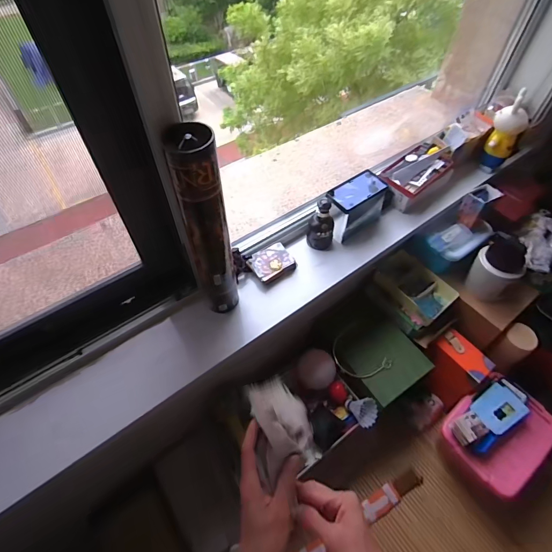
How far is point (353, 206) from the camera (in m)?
0.820
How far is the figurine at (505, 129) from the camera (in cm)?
96.7
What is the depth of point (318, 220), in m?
0.788
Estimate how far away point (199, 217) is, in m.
0.549
